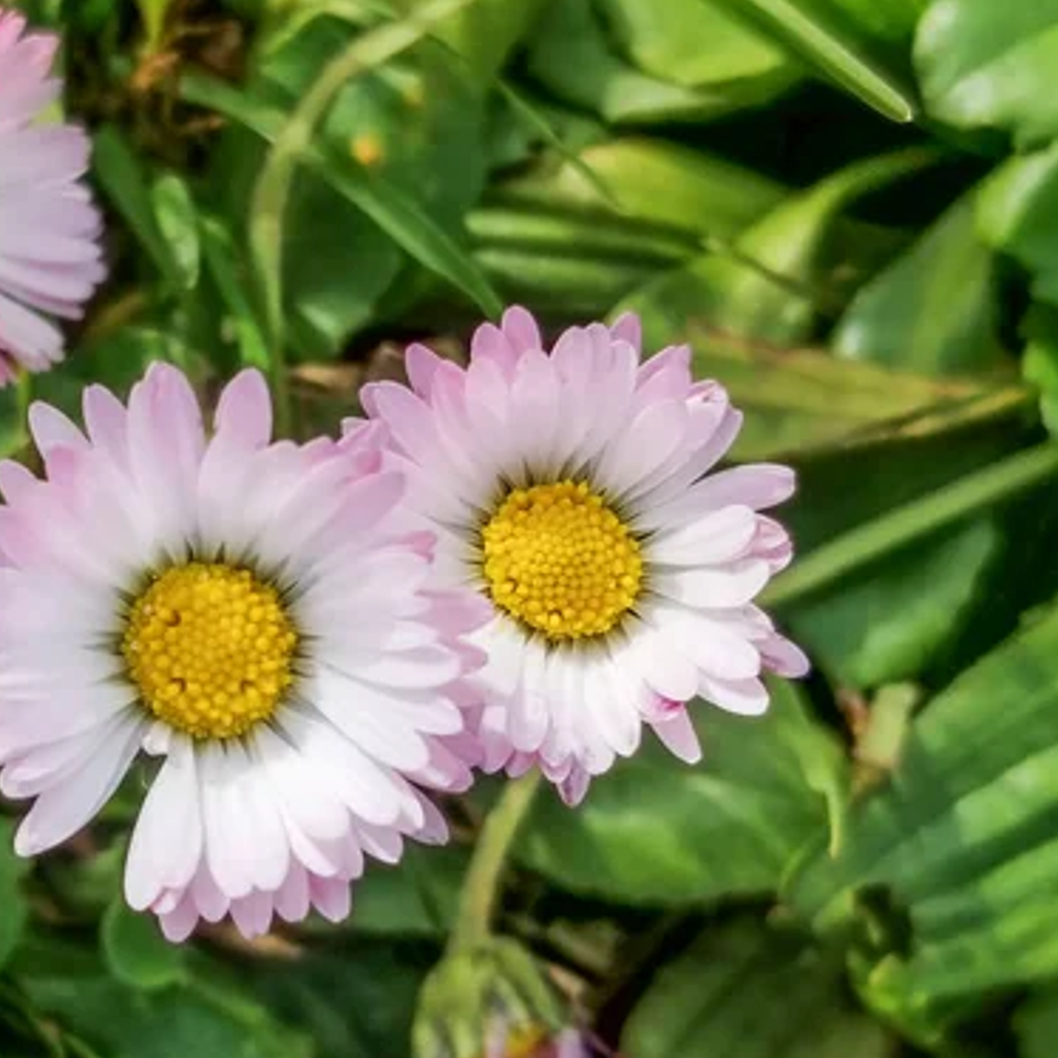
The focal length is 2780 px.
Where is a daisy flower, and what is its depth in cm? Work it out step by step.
Position in the image: (208, 650)
Endpoints: (4, 463), (401, 843)
Size in the image = sqrt((401 - 4)**2 + (843 - 463)**2) = 550 px
Real size ~ 2.2 cm
Depth = focal length * real size / size in the image = 2780 * 2.2 / 550 = 11.1 cm
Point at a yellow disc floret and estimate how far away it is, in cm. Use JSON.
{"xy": [208, 648], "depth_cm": 11.7}
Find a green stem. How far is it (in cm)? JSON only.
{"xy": [914, 523], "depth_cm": 13.2}
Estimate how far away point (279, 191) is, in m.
0.132
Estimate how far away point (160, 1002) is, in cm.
13.5
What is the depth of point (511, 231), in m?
0.138
